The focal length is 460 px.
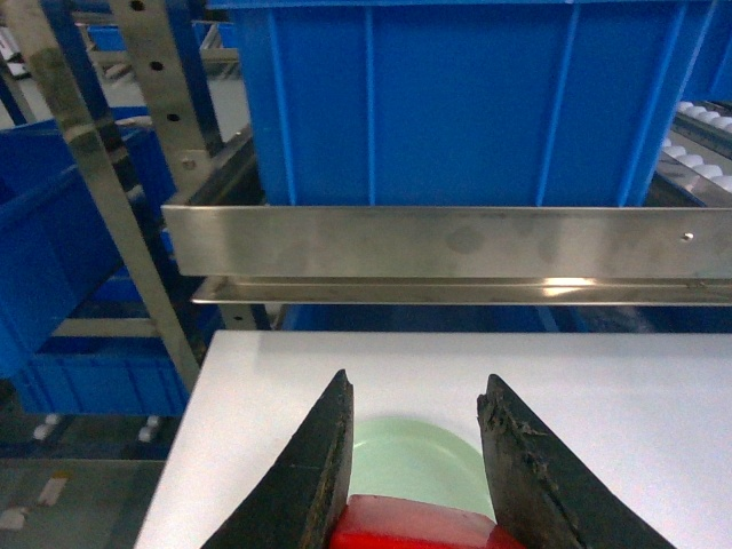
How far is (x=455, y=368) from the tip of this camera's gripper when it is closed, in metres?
0.38

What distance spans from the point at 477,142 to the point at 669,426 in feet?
1.04

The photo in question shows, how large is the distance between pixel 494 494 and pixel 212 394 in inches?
16.12

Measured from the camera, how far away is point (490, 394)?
0.310 ft

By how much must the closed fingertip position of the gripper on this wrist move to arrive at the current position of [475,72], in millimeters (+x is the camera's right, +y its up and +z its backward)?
(61, 170, -216)

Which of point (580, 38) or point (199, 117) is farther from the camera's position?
point (199, 117)

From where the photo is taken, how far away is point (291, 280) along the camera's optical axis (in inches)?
17.15

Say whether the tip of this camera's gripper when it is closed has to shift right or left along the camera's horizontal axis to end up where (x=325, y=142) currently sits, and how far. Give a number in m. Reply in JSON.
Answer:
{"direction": "left", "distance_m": 0.047}

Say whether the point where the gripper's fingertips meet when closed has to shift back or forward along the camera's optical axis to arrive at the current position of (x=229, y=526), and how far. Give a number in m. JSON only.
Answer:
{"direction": "back", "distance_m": 0.041}

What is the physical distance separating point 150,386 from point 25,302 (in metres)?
0.43

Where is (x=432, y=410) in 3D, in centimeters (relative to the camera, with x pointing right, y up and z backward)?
(5.5, -12.0, -43.2)

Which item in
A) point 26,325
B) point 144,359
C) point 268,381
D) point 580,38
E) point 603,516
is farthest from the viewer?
point 144,359

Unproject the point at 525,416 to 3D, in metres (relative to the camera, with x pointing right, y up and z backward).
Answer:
(0.027, -0.024, -0.083)

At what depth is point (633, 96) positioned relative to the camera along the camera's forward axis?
32.8 centimetres

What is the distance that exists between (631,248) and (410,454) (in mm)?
258

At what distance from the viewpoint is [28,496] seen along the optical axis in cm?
110.3

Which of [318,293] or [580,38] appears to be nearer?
[580,38]

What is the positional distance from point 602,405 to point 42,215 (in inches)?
26.33

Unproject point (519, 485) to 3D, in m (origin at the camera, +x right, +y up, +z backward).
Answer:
(0.025, -0.034, -0.077)

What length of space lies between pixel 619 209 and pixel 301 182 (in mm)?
257

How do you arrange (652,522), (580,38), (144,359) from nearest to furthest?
(580,38), (652,522), (144,359)

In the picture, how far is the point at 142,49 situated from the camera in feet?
1.36

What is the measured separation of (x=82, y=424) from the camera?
3.472ft

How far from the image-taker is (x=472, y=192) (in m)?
0.37

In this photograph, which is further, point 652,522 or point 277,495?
point 652,522

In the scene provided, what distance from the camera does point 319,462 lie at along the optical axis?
0.232 feet

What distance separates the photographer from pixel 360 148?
35.1 cm
